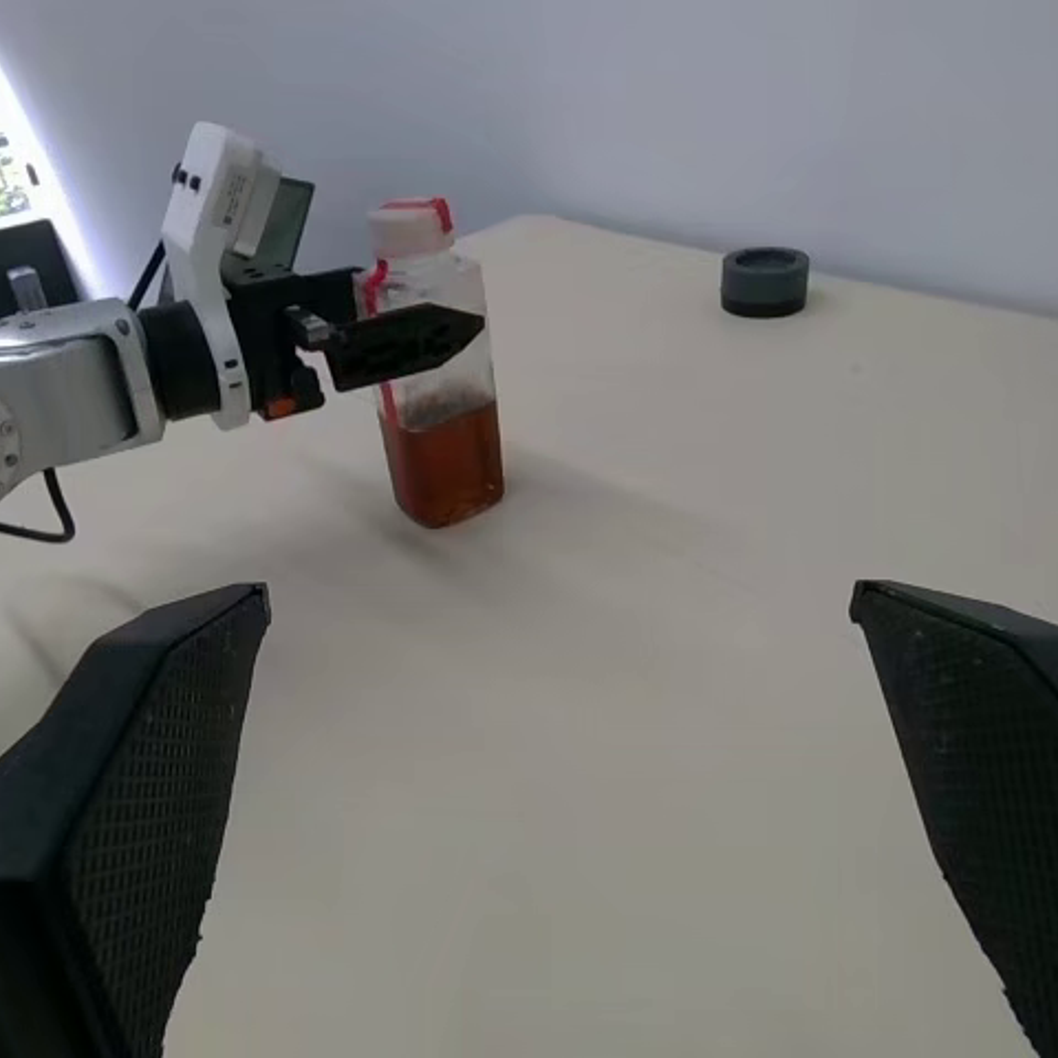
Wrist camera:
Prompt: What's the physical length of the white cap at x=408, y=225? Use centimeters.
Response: close to 3.5 cm

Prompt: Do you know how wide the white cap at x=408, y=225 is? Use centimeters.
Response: 2.3 cm, roughly.

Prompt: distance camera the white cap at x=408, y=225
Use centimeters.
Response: Around 35.9 cm.

